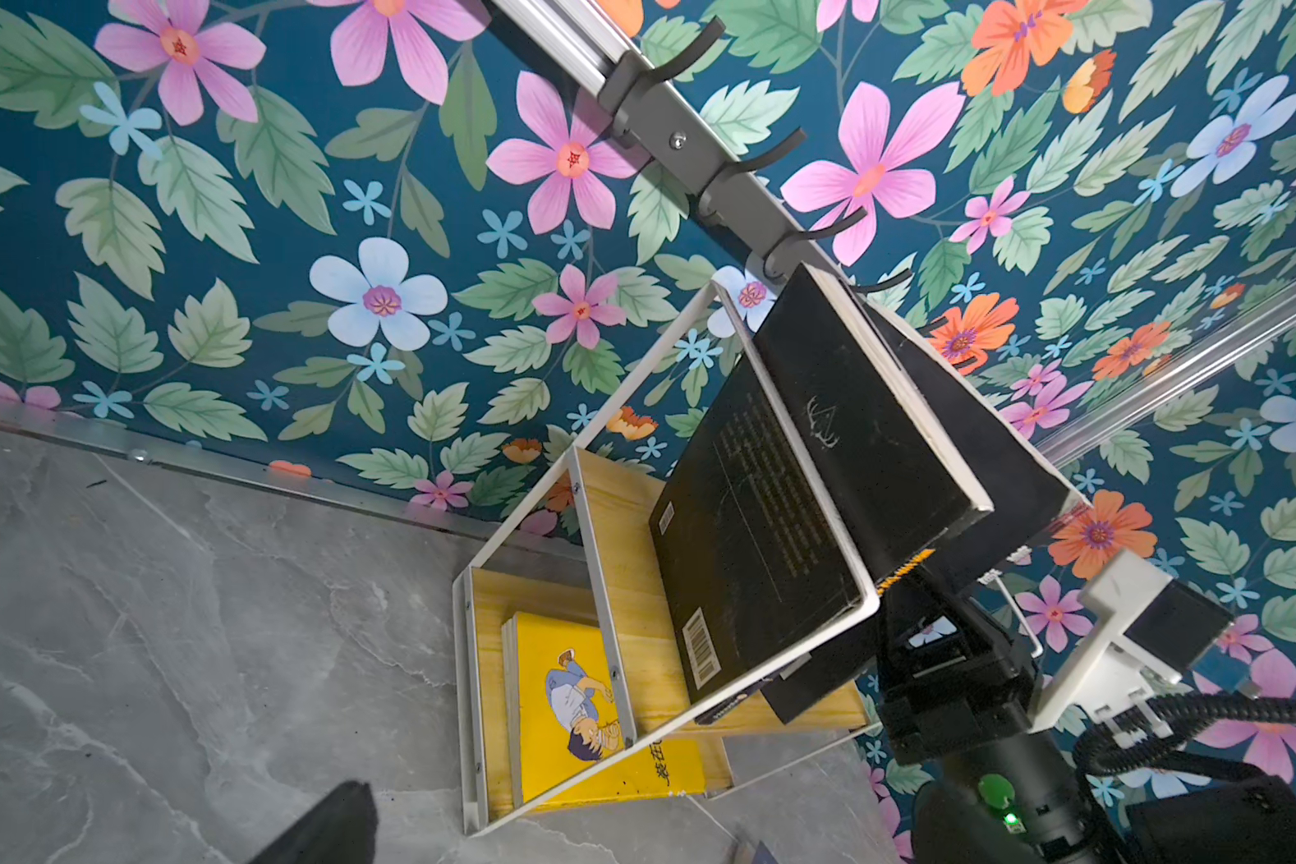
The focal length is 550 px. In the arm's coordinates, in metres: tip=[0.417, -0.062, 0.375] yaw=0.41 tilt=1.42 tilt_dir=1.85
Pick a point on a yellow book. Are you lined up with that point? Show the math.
Yellow book: at (558, 700)
Spot straight below the gripper: below the picture
Error right in the picture ~ 0.148 m
Error up in the picture ~ 0.231 m
Picture right, in the arm's axes = (cos(yaw), sin(yaw)) = (cos(0.41), sin(0.41)) = (0.917, 0.399)
Picture up, in the arm's axes = (-sin(yaw), cos(yaw)) = (-0.399, 0.917)
Move = error right * picture right + error up * picture up = 0.148 * (0.917, 0.399) + 0.231 * (-0.399, 0.917) = (0.044, 0.271) m
Goal = tip + move = (0.417, -0.062) + (0.044, 0.271) = (0.461, 0.209) m
Distance to move = sqrt(0.044**2 + 0.271**2) = 0.275 m
Lined up (within 0.02 m)? 0.275 >= 0.02, so no
